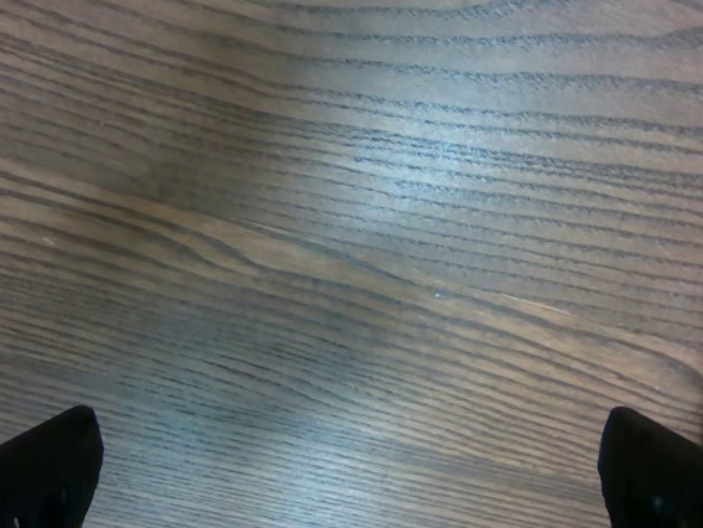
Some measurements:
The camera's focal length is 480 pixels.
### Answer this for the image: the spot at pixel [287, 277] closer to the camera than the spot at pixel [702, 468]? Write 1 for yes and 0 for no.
0

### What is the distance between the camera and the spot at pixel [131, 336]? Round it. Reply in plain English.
The depth is 18 centimetres.

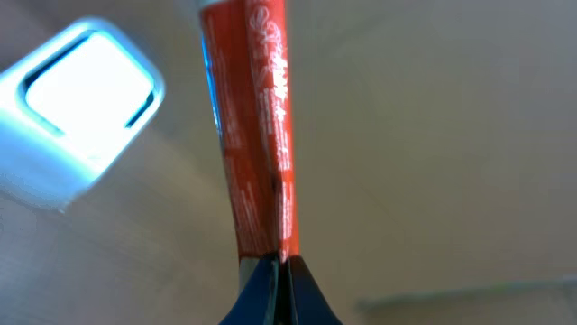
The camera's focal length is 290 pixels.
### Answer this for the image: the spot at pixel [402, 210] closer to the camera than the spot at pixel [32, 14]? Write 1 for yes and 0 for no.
0

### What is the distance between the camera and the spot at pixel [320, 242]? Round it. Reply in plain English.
The depth is 55 centimetres.

